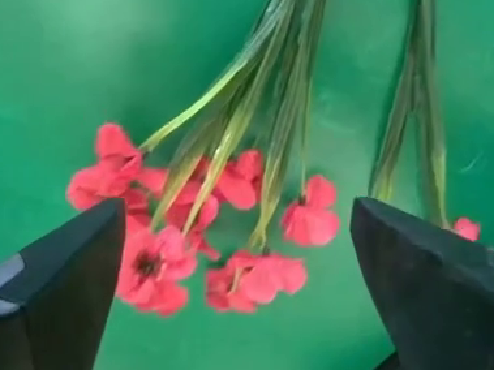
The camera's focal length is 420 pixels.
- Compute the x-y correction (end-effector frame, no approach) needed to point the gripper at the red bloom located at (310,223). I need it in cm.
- 3.7 cm to the right, then 4.7 cm down
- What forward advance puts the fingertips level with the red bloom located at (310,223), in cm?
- approximately 7.7 cm
